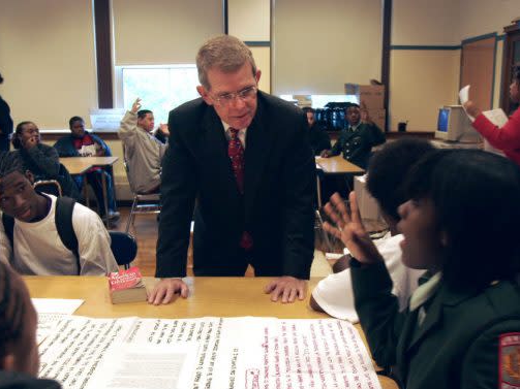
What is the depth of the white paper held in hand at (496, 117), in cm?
392.7
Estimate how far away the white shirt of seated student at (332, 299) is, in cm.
136.5
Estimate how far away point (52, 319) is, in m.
1.419
